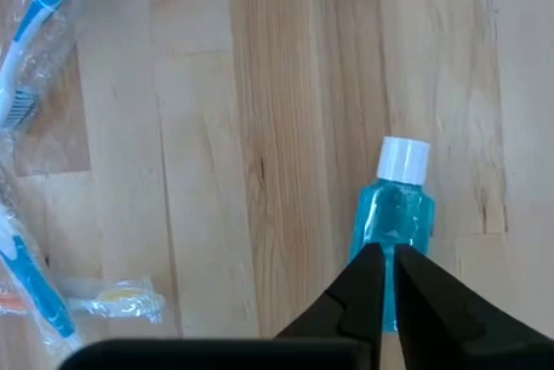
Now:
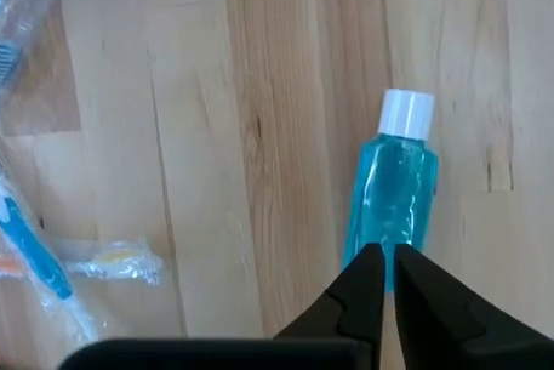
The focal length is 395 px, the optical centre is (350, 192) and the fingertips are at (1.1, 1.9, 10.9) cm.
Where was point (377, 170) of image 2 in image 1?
[376, 213]
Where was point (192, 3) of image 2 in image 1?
[200, 52]
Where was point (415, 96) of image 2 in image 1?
[412, 144]
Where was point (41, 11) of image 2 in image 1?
[59, 60]
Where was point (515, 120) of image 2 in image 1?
[508, 166]
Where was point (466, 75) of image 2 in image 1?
[460, 125]
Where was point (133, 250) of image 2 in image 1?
[137, 289]
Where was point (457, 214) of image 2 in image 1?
[454, 255]
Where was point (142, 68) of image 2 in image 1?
[151, 112]
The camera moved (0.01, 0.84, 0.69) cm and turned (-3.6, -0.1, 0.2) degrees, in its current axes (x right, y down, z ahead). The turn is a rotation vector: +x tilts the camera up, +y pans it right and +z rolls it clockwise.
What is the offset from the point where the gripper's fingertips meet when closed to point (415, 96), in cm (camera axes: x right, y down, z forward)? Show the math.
In image 1: (412, 144)
Lens distortion: small
Without the rotation = (412, 144) rotated by (3.6, 0.1, -0.2) degrees = (413, 118)
Shift in y = 118 - 96 = 22 px
Pixels from centre = 118 - 192 = -74 px
Depth = (focal length × move down - pixels from centre × move ahead) / shift = (395 × 0.84 - (-74) × 0.69) / 22 = (331.8 - (-51.06)) / 22 = 382.86 / 22 = 17.4 cm
Right of the camera = (x - centre x) × depth / focal length = (415 - 350) × 17.4 / 395 = 2.9 cm
Down from the camera = (y - centre y) × depth / focal length = (96 - 192) × 17.4 / 395 = -4.2 cm
Offset = (right, down, depth) - fingertips = (2.9, -4.2, 17.4) - (1.1, 1.9, 10.9) = (1.8, -6.1, 6.5) cm
Is that point where the fingertips would close? no
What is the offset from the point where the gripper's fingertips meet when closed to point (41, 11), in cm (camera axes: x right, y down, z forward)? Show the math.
In image 1: (59, 60)
Lens distortion: small
Without the rotation = (59, 60) rotated by (3.6, 0.1, -0.2) degrees = (53, 33)
Shift in y = 33 - 11 = 22 px
Pixels from centre = 33 - 192 = -159 px
Depth = (focal length × move down - pixels from centre × move ahead) / shift = (395 × 0.84 - (-159) × 0.69) / 22 = (331.8 - (-109.71)) / 22 = 441.51 / 22 = 20.1 cm
Right of the camera ≈ -15.9 cm
Down from the camera ≈ -9.3 cm
Offset = (right, down, depth) - fingertips = (-15.9, -9.3, 20.1) - (1.1, 1.9, 10.9) = (-17.0, -11.2, 9.2) cm
Is that point where the fingertips would close? no
